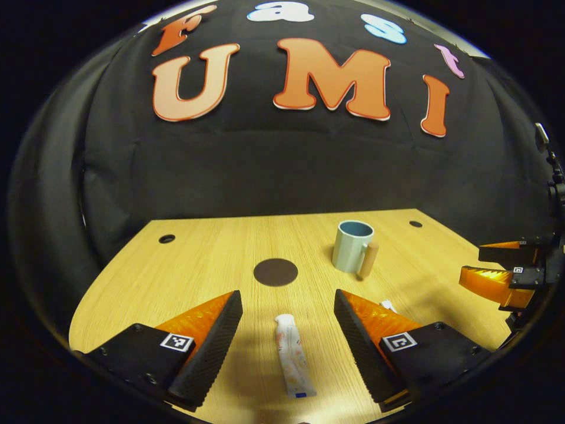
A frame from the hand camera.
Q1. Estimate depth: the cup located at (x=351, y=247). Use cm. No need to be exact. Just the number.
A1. 32

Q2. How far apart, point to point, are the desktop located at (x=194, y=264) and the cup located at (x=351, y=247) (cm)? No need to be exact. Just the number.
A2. 33

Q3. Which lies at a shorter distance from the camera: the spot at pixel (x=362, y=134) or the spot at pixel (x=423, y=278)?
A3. spot at pixel (x=423, y=278)

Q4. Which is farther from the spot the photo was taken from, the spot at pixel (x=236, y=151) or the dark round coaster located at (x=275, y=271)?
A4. spot at pixel (x=236, y=151)

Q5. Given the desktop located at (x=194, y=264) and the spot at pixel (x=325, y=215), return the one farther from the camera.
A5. spot at pixel (x=325, y=215)

